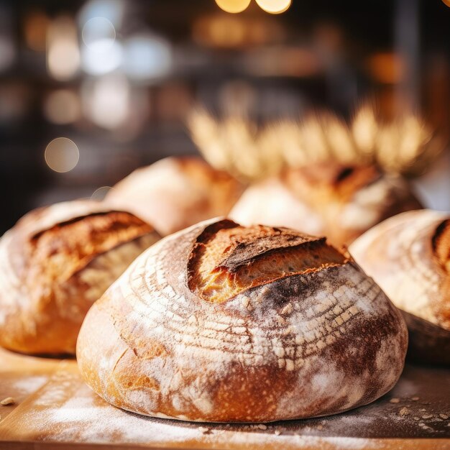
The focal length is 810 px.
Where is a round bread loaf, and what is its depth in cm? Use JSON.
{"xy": [241, 329], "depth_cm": 55.8}
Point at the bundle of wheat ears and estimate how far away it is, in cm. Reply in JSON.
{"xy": [315, 141], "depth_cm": 94.5}
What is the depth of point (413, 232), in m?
0.664
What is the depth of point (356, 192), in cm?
78.5
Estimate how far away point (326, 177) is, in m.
0.798
